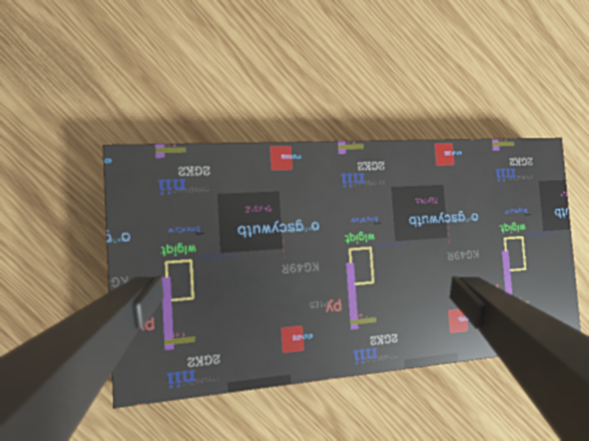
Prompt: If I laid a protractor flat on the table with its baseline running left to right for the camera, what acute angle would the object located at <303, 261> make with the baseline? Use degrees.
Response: 4 deg.

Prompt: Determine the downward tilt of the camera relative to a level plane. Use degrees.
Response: 79 deg.

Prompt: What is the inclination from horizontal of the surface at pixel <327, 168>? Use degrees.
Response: 0 deg.

